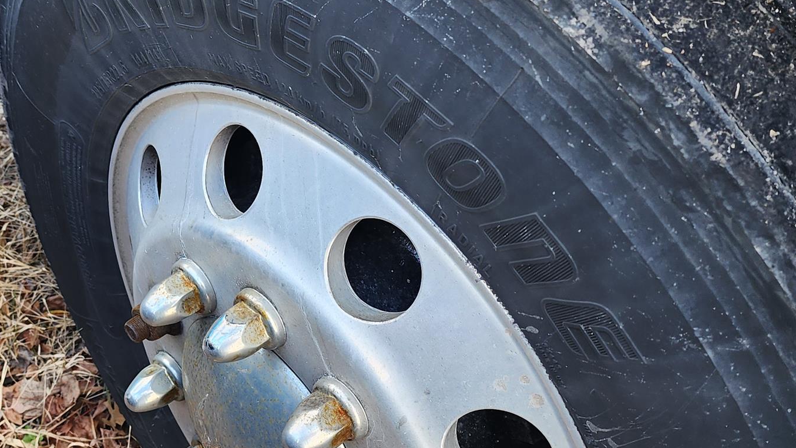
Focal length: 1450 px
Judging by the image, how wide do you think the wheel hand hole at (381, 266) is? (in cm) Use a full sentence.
The wheel hand hole at (381, 266) is approximately 7.3 cm in width.
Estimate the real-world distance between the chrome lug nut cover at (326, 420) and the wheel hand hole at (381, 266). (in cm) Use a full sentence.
The 3D distance between the chrome lug nut cover at (326, 420) and the wheel hand hole at (381, 266) comes to 12.2 cm.
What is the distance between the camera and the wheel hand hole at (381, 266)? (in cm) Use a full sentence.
From the viewpoint of this photo, the wheel hand hole at (381, 266) is 105.5 cm away.
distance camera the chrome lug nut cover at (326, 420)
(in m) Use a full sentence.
Along the camera's viewing axis, the chrome lug nut cover at (326, 420) is 1.073 m out.
